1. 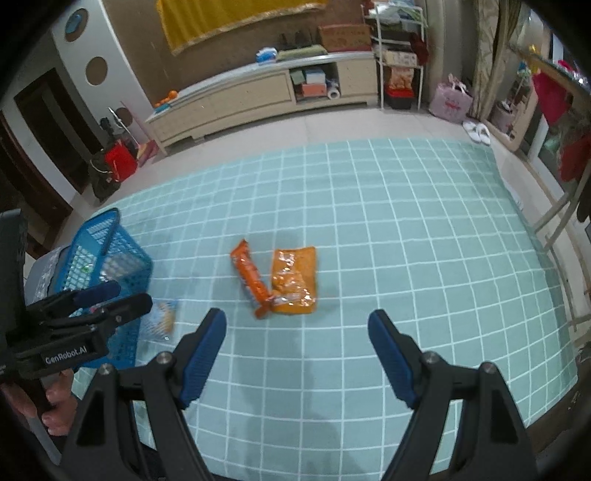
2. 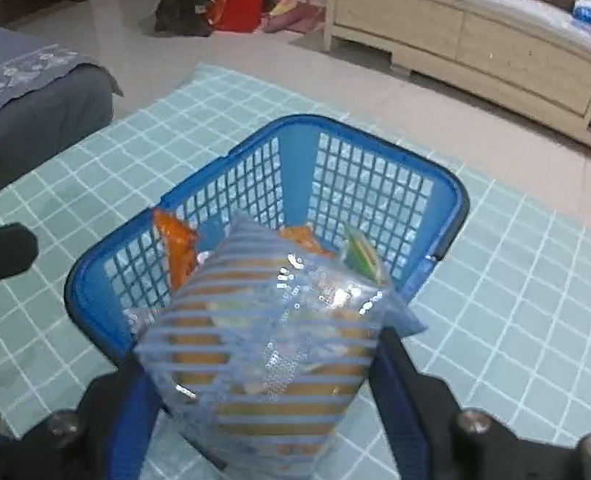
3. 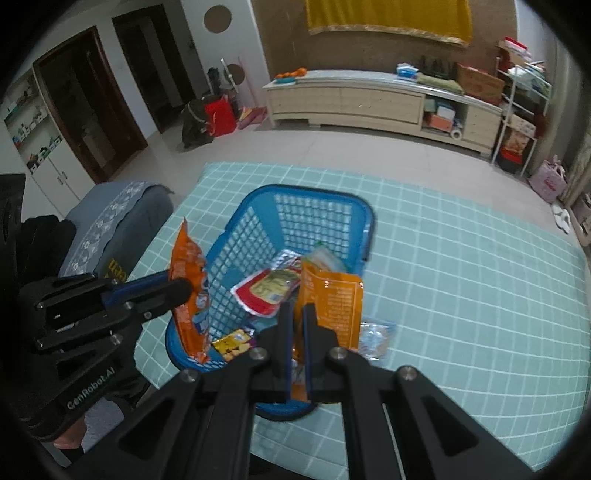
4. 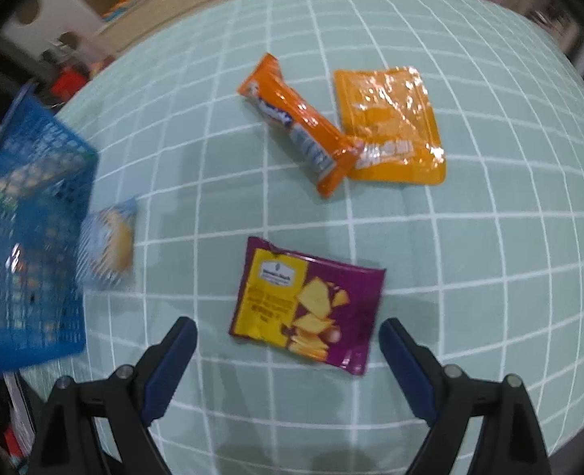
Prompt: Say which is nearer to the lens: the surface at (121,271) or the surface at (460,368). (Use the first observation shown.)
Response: That would be the surface at (460,368).

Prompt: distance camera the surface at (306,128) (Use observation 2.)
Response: It's roughly 0.376 m from the lens.

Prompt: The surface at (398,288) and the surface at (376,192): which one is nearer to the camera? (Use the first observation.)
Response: The surface at (398,288) is closer.

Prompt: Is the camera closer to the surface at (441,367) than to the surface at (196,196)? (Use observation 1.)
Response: yes

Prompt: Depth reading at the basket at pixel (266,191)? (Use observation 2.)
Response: Estimated at 0.390 m.

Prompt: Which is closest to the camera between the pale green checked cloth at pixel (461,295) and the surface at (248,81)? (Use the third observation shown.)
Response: Should be the pale green checked cloth at pixel (461,295).

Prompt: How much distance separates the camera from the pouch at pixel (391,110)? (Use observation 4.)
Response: That's 0.127 m.

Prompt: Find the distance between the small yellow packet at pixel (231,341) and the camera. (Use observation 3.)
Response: I'd say 0.263 m.

